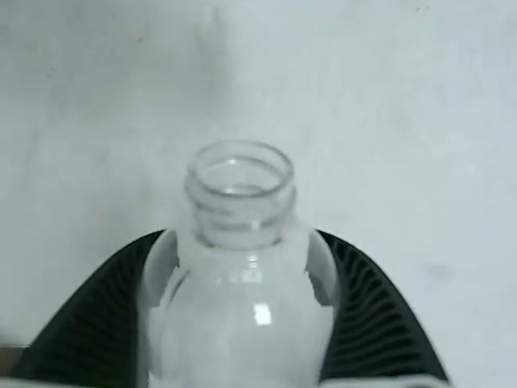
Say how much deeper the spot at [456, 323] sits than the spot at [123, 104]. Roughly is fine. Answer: approx. 5 centimeters
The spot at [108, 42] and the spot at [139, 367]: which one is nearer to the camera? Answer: the spot at [139, 367]
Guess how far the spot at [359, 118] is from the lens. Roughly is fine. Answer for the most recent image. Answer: approx. 17 centimeters
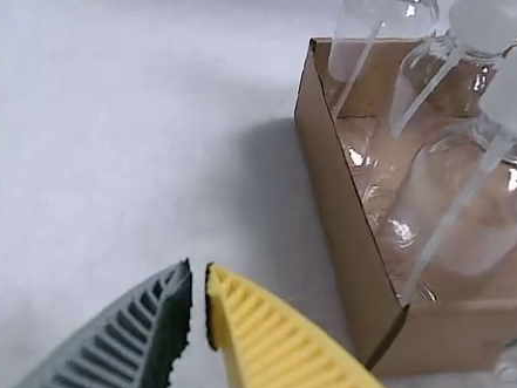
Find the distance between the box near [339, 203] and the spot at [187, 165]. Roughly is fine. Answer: approx. 9 centimeters
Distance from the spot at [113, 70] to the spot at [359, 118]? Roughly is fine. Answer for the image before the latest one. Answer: approx. 9 centimeters
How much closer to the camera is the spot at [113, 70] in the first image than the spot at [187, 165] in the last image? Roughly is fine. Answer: 11 centimeters
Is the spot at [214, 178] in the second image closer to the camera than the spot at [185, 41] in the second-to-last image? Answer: no
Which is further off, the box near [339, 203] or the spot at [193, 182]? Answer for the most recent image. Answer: the spot at [193, 182]
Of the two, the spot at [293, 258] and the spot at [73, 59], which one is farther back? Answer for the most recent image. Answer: the spot at [73, 59]
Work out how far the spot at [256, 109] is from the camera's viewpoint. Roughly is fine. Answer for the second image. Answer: approx. 30 centimeters
